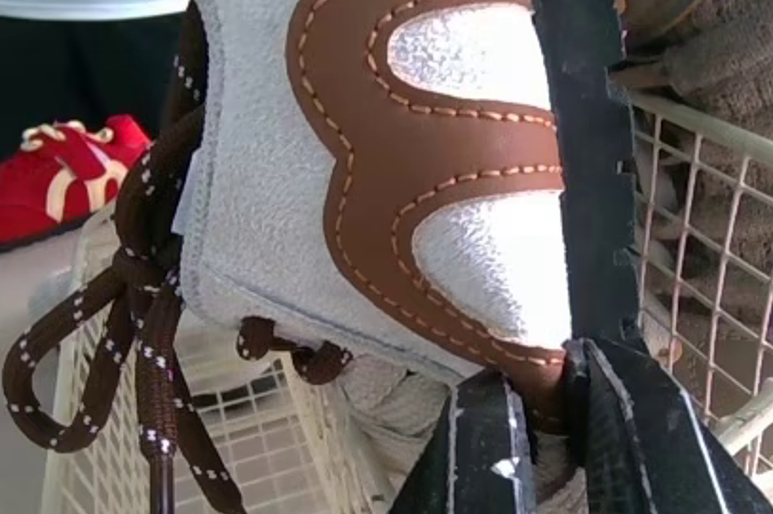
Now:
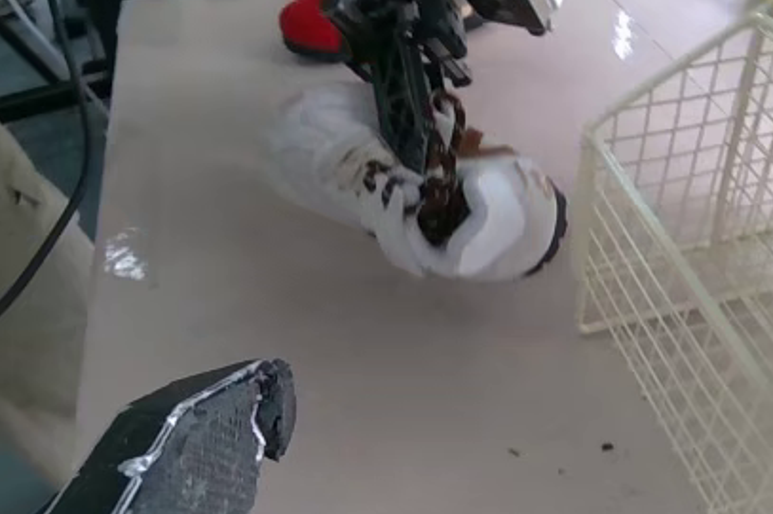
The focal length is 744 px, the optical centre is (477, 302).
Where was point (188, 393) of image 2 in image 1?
on the gripper
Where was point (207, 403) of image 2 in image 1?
on the gripper
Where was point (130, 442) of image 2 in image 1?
on the gripper
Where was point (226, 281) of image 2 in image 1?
out of view
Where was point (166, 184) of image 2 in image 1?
out of view
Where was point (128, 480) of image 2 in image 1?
on the gripper
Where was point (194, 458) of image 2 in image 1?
on the gripper
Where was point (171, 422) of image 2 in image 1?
on the gripper
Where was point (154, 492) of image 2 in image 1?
on the gripper
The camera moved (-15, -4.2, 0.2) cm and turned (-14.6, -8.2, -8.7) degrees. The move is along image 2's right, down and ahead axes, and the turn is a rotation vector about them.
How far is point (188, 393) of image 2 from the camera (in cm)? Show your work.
Same point in image 1: it moves with the camera, so can't triangulate
Estimated depth ≈ 8.2 cm
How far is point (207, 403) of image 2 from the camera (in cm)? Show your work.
Same point in image 1: it moves with the camera, so can't triangulate
Estimated depth ≈ 8.2 cm
